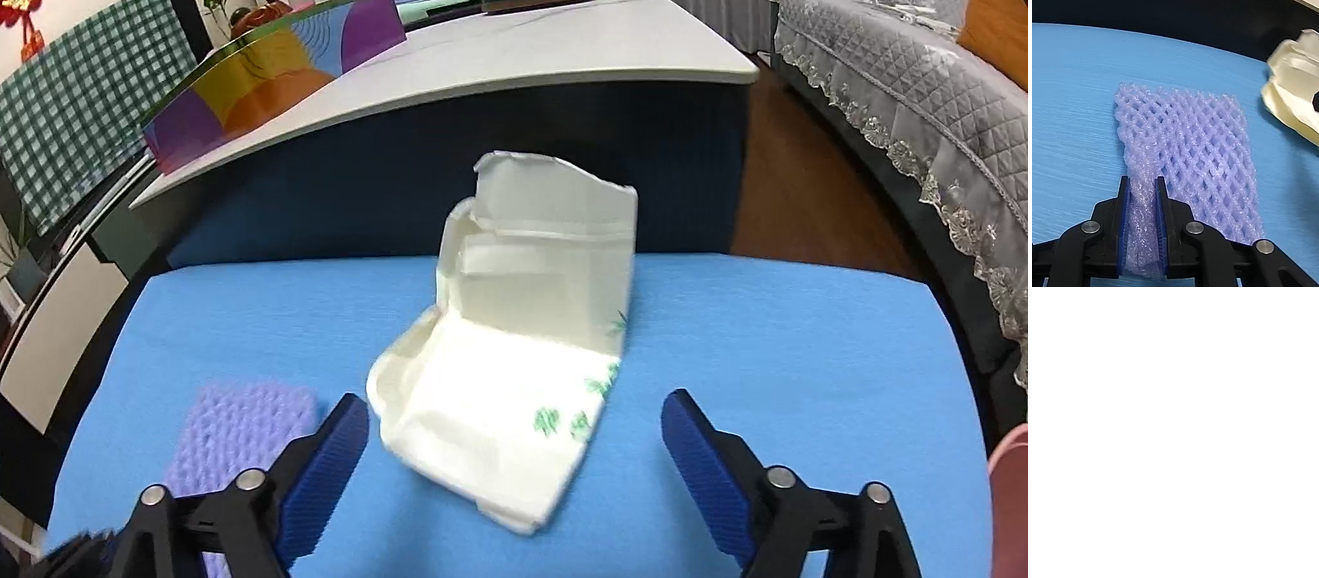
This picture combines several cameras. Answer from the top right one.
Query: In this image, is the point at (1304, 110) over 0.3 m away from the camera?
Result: Nope
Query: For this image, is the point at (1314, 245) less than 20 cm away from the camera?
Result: Yep
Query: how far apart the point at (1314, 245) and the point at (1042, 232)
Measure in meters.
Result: 0.181 m
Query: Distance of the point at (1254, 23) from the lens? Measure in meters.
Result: 0.225 m
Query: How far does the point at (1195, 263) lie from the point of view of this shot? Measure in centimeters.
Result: 6.7 cm
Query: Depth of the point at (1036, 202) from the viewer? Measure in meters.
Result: 0.117 m
